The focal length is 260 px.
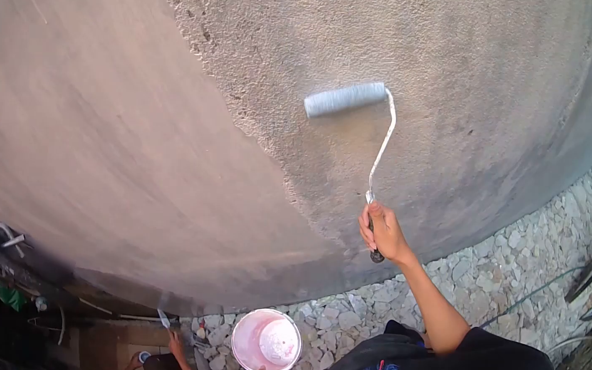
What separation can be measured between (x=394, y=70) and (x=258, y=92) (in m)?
0.197

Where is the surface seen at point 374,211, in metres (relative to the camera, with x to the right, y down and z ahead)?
(0.126, 0.043, 0.401)

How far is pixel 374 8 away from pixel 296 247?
25.45 inches

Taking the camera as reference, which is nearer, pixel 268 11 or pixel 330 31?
pixel 268 11

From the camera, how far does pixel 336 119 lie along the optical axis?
383 millimetres

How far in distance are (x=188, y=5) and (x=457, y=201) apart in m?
0.881

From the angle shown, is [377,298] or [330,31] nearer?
[330,31]

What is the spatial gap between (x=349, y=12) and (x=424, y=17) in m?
0.111

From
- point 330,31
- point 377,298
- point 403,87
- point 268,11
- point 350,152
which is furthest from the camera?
point 377,298

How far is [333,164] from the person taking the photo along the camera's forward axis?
1.565 ft

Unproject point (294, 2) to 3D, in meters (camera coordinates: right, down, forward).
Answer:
(-0.001, -0.201, 0.234)

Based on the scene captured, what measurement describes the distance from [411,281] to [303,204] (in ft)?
0.919

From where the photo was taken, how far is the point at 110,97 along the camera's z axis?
269mm

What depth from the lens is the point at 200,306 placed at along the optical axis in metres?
1.480

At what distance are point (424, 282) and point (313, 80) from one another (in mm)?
375

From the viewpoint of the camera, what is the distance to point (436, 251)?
1250 millimetres

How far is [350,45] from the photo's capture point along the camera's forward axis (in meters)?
0.289

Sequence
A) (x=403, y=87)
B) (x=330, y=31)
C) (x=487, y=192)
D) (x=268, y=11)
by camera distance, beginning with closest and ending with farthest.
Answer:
(x=268, y=11) → (x=330, y=31) → (x=403, y=87) → (x=487, y=192)

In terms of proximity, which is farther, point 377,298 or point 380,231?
point 377,298

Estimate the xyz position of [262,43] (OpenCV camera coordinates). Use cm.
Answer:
(-3.9, -16.5, 26.9)

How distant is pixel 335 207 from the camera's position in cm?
60.4

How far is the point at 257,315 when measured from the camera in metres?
0.572

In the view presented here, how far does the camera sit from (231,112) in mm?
341
